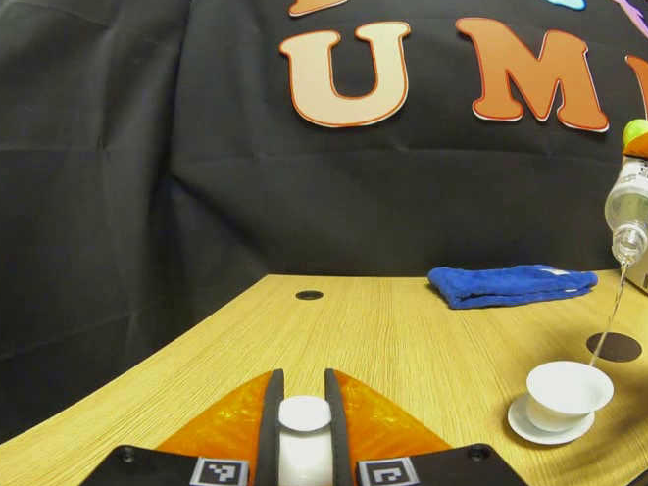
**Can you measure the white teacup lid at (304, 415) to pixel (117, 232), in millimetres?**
About 585 millimetres apart.

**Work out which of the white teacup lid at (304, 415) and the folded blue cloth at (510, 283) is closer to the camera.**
The white teacup lid is in front.

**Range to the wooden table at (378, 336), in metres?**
I'd say 0.457 metres.

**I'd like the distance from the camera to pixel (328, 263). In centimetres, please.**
Roughly 77.5 centimetres from the viewpoint.

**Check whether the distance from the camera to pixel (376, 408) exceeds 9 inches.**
No

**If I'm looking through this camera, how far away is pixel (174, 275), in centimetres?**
Roughly 71.7 centimetres.

